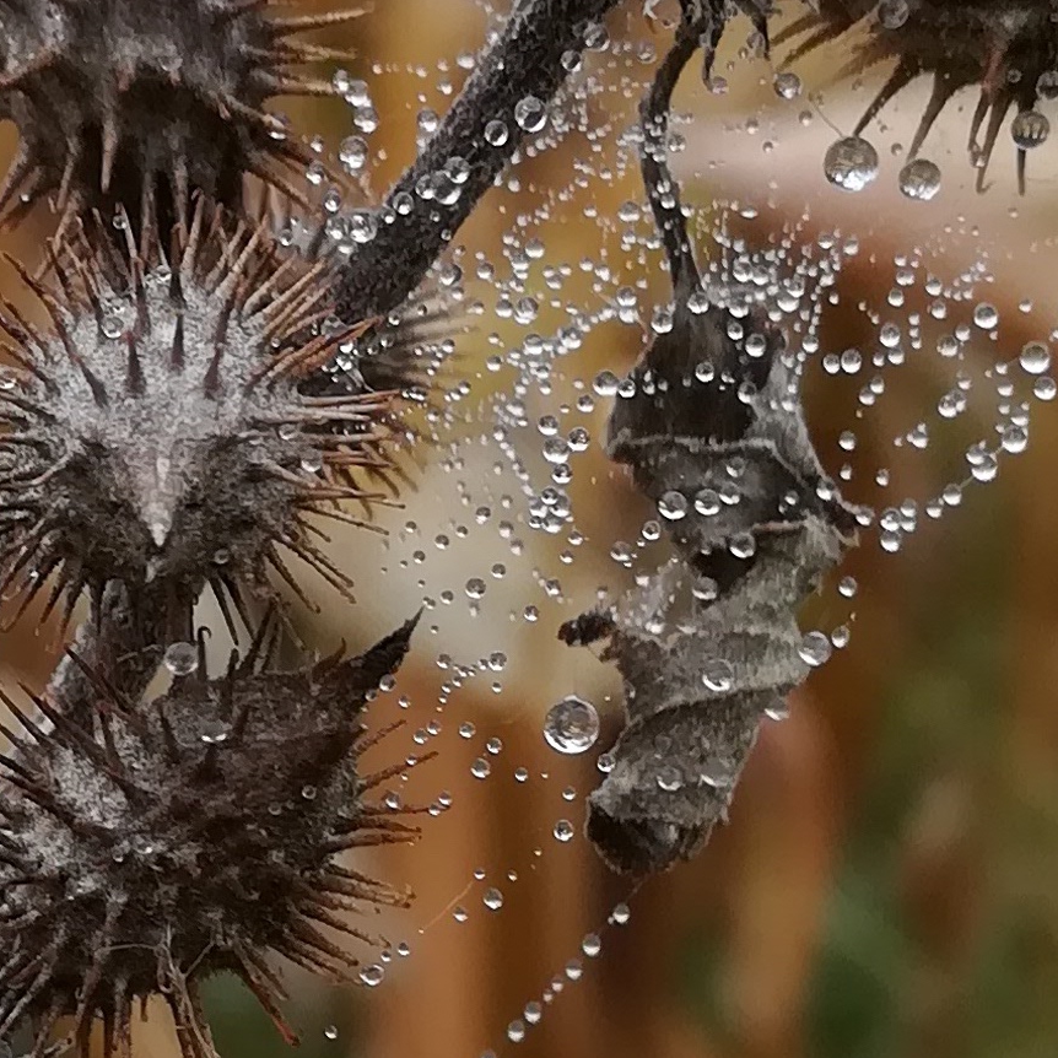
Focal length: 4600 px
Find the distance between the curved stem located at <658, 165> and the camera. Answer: About 18.0 cm
